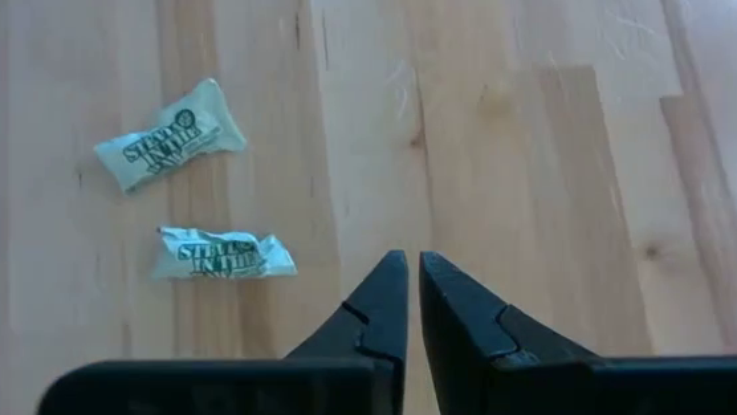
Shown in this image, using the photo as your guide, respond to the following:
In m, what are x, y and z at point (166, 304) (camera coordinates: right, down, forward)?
(-0.084, 0.040, 0.181)

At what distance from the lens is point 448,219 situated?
0.630ft

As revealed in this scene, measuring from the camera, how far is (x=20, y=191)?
0.605ft

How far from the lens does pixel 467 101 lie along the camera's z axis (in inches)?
7.89

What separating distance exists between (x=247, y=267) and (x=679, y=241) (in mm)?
195

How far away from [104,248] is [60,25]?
10.4cm

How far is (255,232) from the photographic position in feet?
0.613

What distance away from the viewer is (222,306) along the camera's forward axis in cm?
18.2

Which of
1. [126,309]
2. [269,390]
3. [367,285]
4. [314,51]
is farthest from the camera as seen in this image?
[314,51]

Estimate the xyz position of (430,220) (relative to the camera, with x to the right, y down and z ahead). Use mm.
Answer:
(27, 6, 192)

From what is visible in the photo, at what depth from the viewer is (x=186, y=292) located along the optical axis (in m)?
0.182

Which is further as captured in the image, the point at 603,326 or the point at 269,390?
the point at 603,326

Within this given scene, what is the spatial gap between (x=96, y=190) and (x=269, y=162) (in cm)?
7.4

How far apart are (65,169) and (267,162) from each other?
0.085m

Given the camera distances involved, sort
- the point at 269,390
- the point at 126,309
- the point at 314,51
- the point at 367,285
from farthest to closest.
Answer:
the point at 314,51 > the point at 126,309 > the point at 367,285 > the point at 269,390

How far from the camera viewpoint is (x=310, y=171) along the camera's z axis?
19.2 cm

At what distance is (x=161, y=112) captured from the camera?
0.630 feet

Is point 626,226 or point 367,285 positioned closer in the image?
point 367,285

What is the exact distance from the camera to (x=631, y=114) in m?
0.204

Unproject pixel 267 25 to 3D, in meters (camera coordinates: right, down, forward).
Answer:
(-0.047, -0.085, 0.201)

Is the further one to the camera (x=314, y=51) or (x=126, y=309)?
(x=314, y=51)

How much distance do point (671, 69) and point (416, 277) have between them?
0.165 meters
